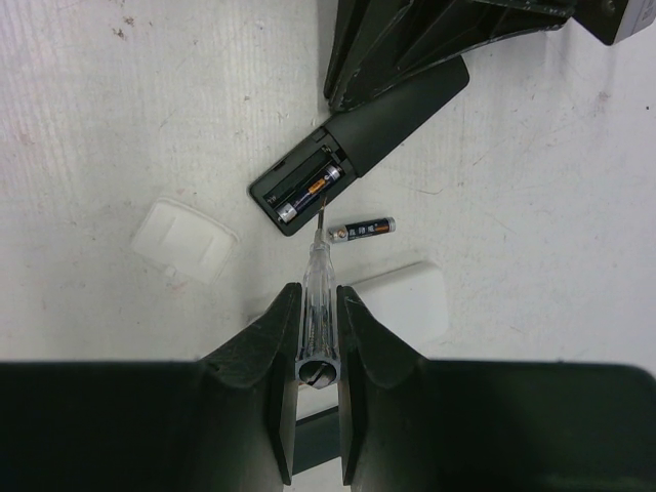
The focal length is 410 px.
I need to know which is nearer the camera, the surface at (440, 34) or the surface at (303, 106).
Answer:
It looks like the surface at (440, 34) is nearer.
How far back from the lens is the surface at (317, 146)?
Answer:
The depth is 0.227 metres.
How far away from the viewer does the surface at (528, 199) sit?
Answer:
The surface at (528, 199) sits about 0.298 metres away.
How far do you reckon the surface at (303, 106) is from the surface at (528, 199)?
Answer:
It's about 0.183 metres.
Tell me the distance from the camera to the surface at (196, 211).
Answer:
Depth: 0.219 metres.
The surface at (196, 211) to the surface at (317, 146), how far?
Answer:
The distance is about 0.076 metres.
